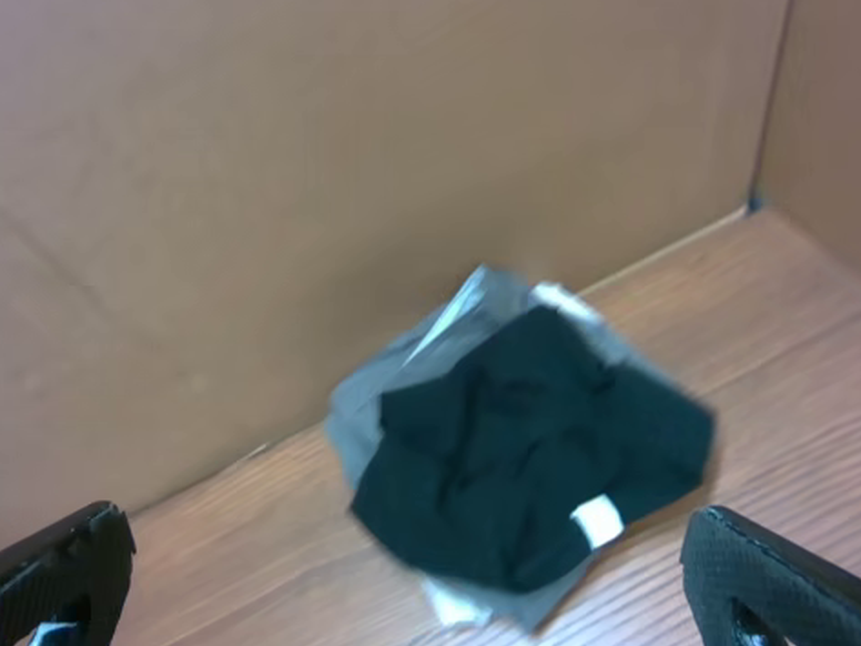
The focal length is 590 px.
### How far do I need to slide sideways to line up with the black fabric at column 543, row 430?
Something like 4.6 inches right.

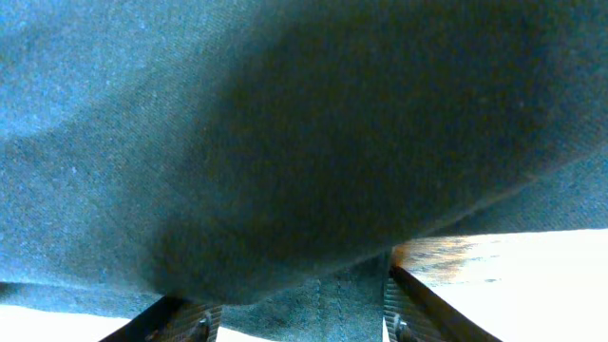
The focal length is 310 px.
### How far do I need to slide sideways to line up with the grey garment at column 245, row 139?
Something like 0.6 inches left.

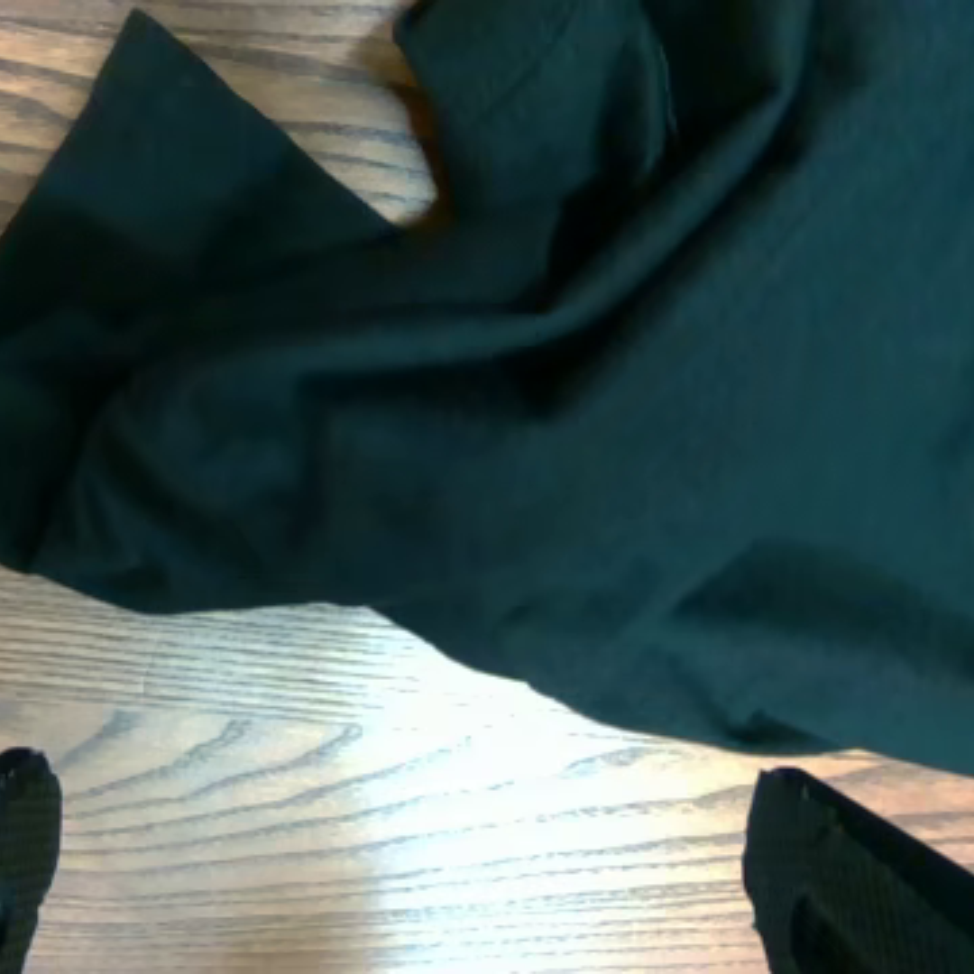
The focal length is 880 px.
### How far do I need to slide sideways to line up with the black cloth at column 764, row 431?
Something like 3.2 inches right.

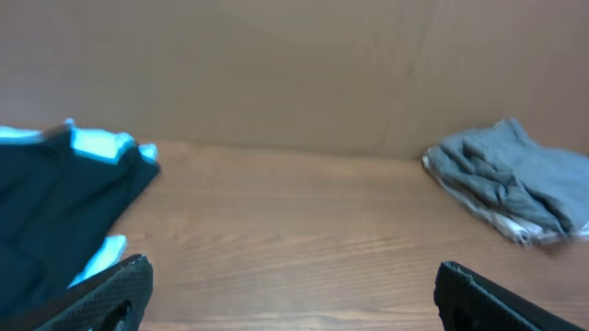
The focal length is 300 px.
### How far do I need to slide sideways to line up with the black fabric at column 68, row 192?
Something like 11.9 inches left.

